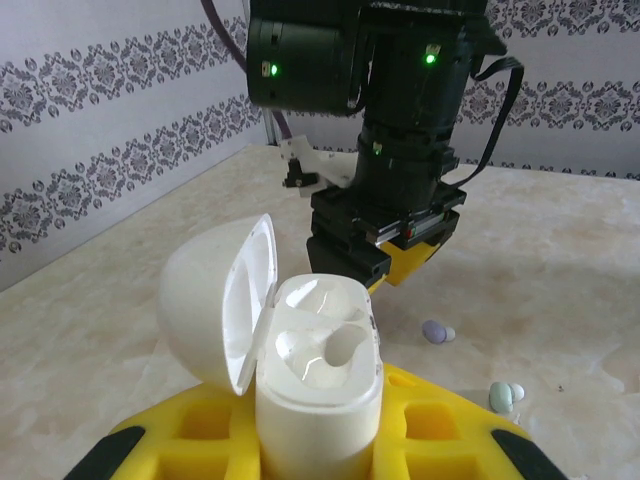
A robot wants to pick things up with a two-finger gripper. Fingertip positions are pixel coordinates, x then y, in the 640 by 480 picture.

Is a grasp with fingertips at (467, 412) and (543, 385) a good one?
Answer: Yes

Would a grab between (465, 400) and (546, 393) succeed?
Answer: Yes

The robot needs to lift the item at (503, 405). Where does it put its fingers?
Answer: [[503, 366], [506, 437]]

